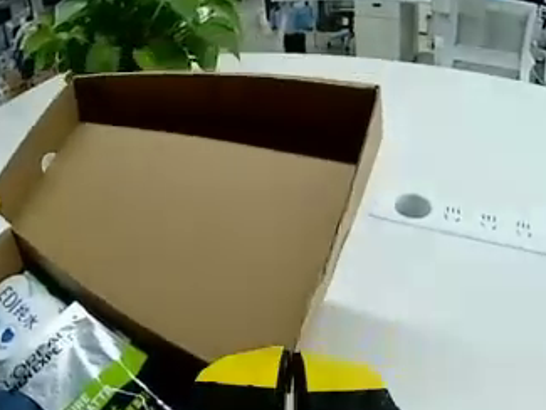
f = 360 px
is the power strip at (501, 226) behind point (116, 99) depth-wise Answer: yes
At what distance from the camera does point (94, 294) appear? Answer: about 206 millimetres
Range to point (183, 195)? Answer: about 225 millimetres
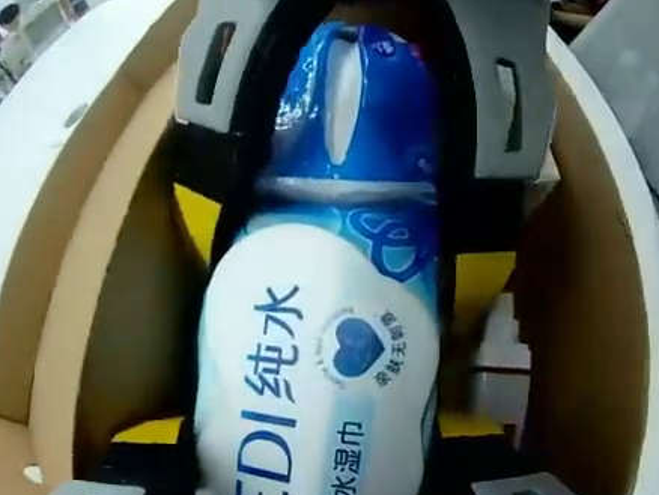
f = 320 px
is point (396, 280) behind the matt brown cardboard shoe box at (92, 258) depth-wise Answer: no
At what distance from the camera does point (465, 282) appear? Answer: about 91 millimetres
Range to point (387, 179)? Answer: about 121 millimetres
